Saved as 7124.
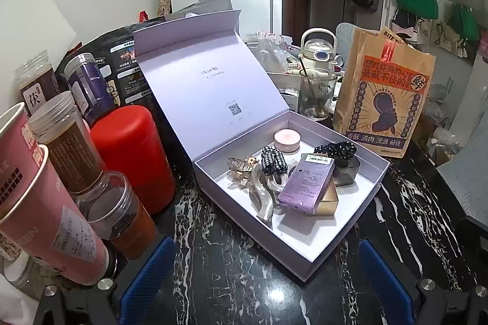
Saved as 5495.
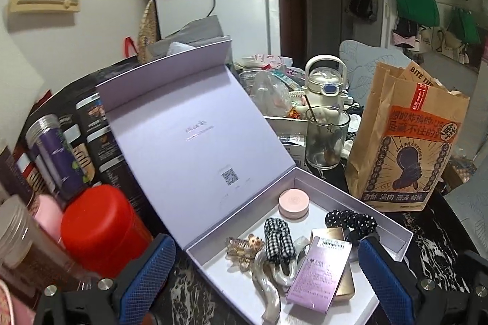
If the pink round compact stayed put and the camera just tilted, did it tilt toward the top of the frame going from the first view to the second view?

yes

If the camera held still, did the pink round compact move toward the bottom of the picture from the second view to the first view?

no

